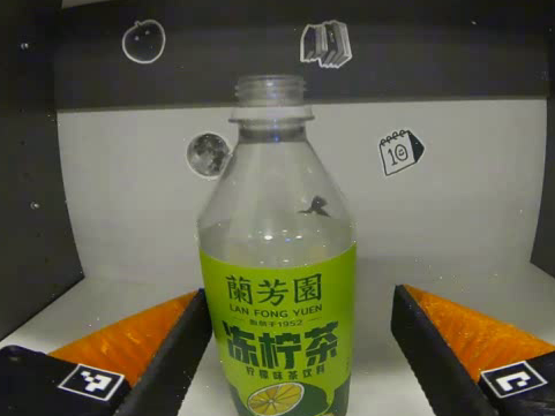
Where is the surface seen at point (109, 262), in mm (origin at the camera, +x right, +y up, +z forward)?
(-169, -70, 347)

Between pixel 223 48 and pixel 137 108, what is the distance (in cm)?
9.5

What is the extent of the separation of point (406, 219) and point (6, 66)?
372 mm

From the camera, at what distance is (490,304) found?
288 mm

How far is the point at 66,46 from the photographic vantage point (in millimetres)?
276

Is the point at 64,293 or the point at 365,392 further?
the point at 64,293

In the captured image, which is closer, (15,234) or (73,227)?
(15,234)

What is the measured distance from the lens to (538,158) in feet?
0.953

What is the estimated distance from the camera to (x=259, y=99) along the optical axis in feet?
0.393

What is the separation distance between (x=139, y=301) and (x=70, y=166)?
0.523 feet

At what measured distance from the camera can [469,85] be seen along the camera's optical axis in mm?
271

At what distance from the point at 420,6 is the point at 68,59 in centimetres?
32.7

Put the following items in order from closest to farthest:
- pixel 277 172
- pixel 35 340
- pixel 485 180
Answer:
1. pixel 277 172
2. pixel 35 340
3. pixel 485 180

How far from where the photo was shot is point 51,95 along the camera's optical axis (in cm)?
28.6

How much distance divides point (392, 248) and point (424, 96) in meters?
0.155

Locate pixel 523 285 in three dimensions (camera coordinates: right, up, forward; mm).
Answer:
(235, -101, 300)

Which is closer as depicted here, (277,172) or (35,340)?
(277,172)

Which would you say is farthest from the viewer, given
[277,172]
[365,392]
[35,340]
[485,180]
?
[485,180]

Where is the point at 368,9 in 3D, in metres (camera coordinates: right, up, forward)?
(0.075, 0.183, 0.255)

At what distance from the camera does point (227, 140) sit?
0.971 ft

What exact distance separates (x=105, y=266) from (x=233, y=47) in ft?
0.893

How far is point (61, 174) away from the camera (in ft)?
1.045

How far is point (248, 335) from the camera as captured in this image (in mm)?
129
